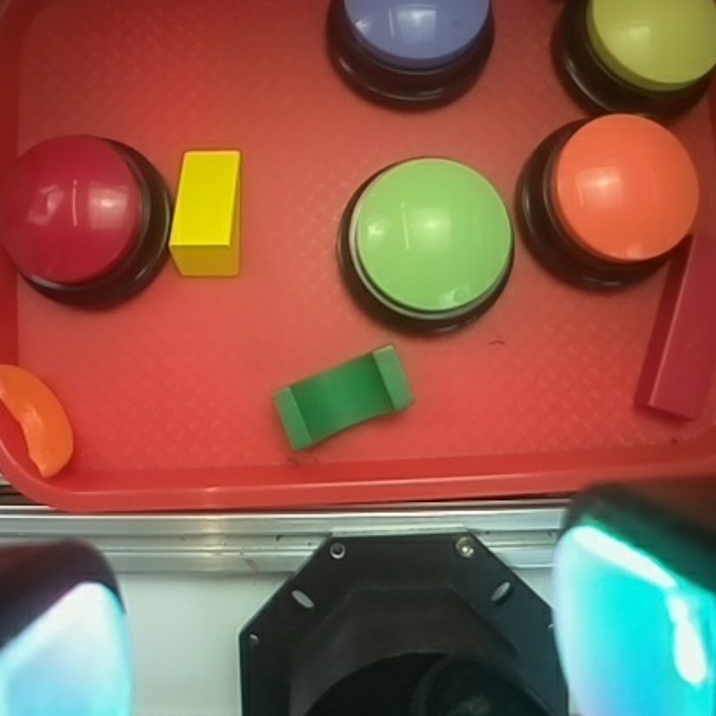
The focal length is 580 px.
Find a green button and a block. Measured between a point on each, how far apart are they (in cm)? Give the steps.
Green button: at (431, 237), depth ≈ 26.3 cm
Block: at (339, 397), depth ≈ 27.9 cm
Offset across the image ≈ 8.5 cm
Depth offset = 27.9 - 26.3 = 1.6 cm
Distance = sqrt(offset across the image^2 + depth offset^2) = sqrt(8.5^2 + 1.6^2) = 8.6 cm
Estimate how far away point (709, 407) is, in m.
0.295
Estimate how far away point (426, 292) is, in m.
0.263
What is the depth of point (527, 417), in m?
0.293
